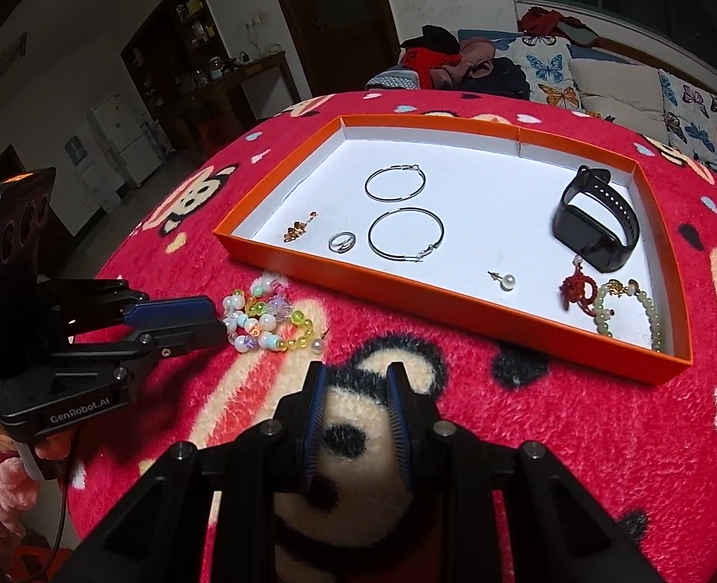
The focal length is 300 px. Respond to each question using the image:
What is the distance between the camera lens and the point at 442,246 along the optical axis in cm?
17.6

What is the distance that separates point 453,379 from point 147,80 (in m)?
4.93

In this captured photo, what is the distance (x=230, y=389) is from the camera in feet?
0.49

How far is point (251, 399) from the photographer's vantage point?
14.3cm

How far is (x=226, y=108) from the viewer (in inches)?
66.16

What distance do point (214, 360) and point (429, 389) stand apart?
0.13m

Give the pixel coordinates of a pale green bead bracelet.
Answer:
(648,314)

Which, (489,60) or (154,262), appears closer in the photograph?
(154,262)

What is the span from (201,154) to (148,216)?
259.7 cm

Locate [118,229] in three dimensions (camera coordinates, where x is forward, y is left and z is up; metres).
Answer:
(2.424, 2.621, 0.691)

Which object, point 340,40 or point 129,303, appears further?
point 340,40

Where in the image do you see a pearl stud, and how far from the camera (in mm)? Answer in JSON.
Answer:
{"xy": [506, 283], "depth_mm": 149}

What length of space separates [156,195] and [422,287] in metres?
3.45

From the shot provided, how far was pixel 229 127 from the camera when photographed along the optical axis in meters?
1.82

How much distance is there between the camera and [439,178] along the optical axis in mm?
220

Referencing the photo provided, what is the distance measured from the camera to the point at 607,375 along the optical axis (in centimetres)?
10.6

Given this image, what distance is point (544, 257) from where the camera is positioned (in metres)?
0.15

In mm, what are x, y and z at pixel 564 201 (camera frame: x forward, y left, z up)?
(151, -131, 58)

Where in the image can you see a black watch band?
[595,227]
